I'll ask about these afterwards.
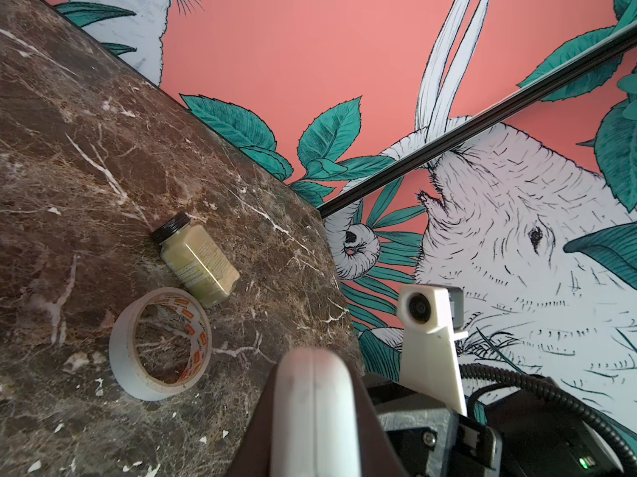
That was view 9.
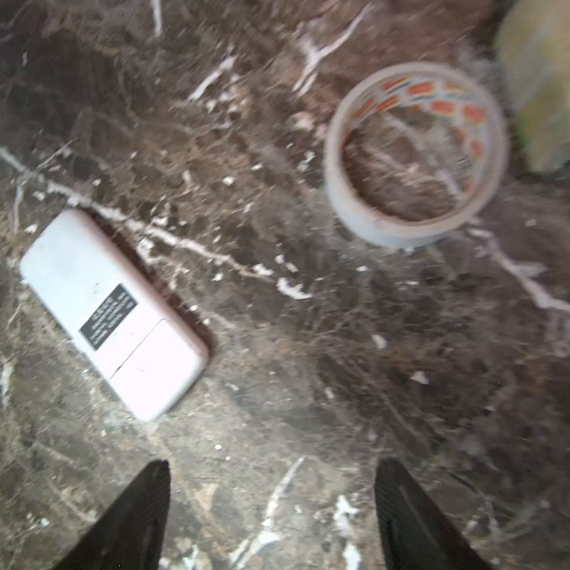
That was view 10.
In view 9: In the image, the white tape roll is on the left.
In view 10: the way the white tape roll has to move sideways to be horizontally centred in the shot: left.
